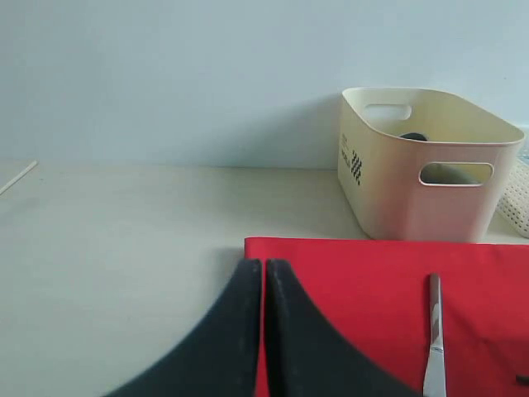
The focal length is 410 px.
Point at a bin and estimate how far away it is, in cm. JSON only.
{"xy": [421, 190], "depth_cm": 46.8}
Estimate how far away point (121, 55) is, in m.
0.624
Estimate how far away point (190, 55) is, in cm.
62.3
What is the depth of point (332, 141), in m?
0.686
